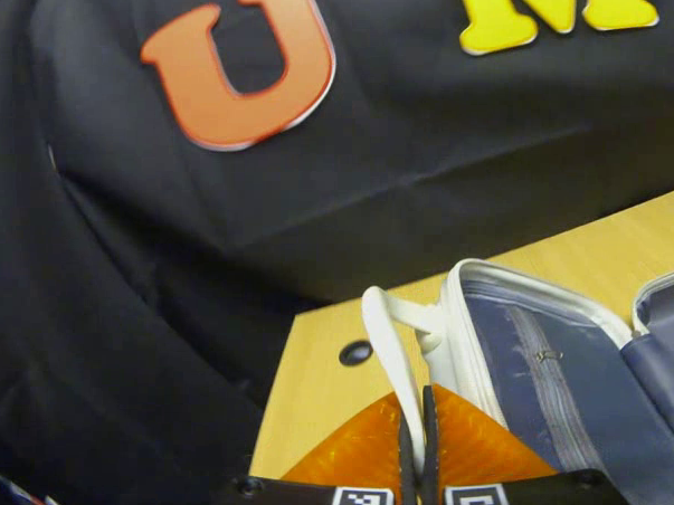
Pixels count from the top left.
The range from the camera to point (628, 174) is 40.0 centimetres.
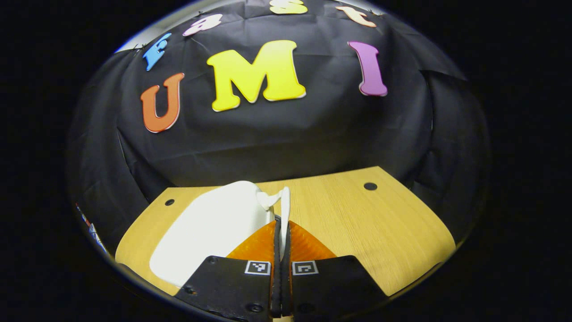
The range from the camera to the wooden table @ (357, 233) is 30.7 centimetres.
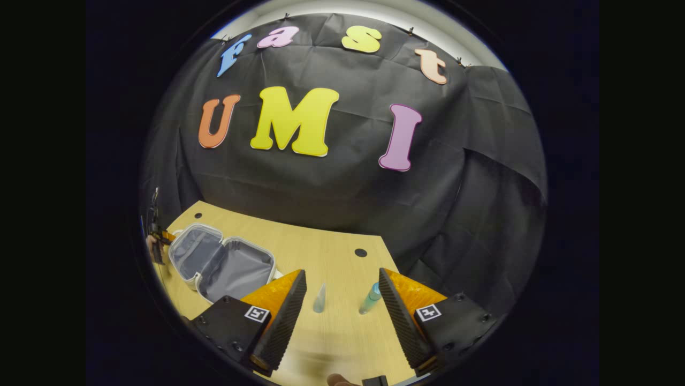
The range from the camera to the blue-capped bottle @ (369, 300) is 33.1 centimetres.
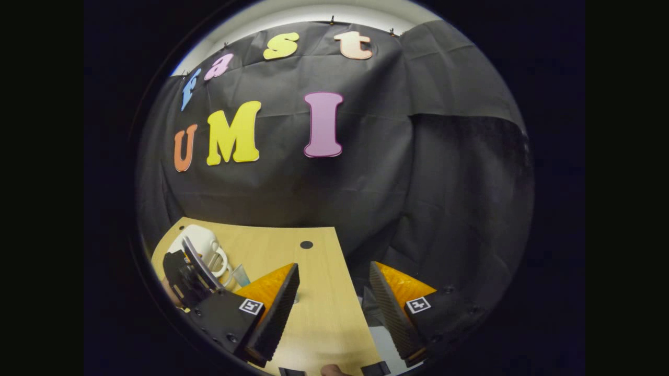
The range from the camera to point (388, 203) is 79.4 centimetres.
